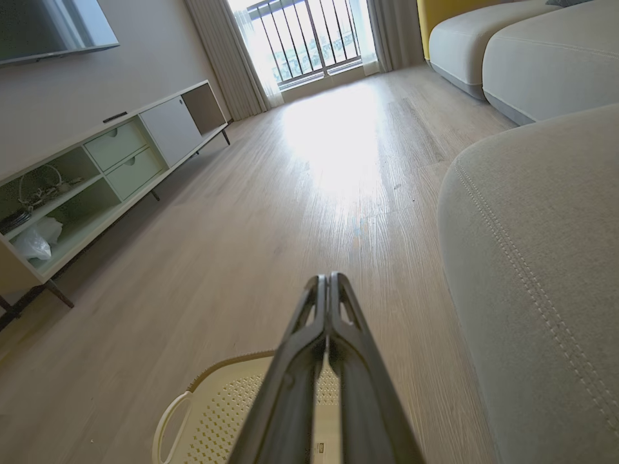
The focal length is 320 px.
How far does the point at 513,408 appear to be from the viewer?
0.266 meters

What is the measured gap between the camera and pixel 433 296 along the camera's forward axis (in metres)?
0.688

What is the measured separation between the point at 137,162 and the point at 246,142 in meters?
1.036

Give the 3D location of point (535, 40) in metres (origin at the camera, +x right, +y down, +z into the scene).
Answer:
(0.674, -0.571, 0.897)

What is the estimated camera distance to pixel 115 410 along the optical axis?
744mm

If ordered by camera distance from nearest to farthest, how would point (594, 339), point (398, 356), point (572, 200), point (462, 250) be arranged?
1. point (594, 339)
2. point (572, 200)
3. point (462, 250)
4. point (398, 356)

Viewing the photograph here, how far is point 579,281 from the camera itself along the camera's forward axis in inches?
8.65

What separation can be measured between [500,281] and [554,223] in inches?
2.80

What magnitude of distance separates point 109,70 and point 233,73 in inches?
55.40

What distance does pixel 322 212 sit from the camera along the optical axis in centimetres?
116.1

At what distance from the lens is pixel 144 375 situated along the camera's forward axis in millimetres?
804

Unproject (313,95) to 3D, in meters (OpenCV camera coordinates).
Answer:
(0.045, -1.387, 3.227)

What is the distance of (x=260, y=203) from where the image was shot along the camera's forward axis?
142.9 centimetres

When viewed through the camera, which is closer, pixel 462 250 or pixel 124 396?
pixel 462 250

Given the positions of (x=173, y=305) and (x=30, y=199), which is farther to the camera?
(x=30, y=199)

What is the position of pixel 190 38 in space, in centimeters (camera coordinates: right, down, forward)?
(-108.2, -176.0, 292.0)

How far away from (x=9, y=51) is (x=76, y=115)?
0.389 m

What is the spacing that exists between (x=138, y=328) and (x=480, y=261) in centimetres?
97.8

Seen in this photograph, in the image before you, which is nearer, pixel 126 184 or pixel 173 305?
pixel 173 305

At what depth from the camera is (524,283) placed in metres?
0.258

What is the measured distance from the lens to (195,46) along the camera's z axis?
298.0 cm

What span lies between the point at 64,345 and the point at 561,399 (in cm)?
130.0

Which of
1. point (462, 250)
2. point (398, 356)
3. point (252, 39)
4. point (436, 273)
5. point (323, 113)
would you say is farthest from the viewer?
point (252, 39)
